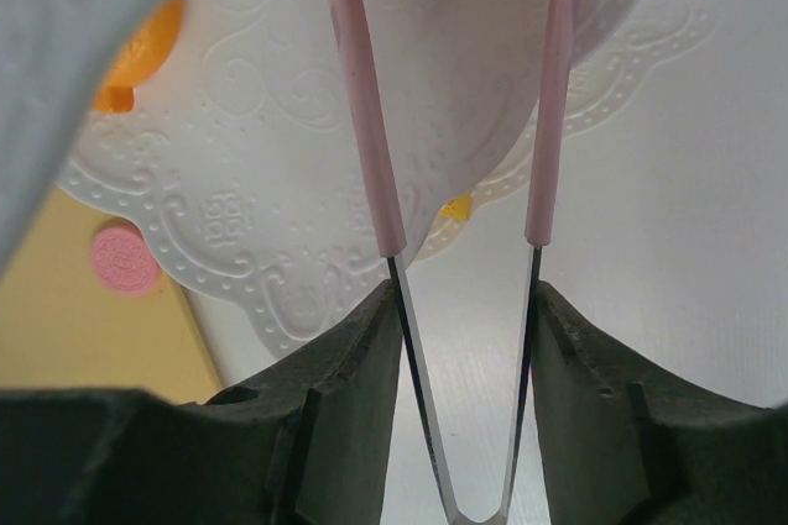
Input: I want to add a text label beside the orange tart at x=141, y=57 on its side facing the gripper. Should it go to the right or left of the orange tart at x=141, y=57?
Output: right
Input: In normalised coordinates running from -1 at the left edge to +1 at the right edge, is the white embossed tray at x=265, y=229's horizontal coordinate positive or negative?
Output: negative
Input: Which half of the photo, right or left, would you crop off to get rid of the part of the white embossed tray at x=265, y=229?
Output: left
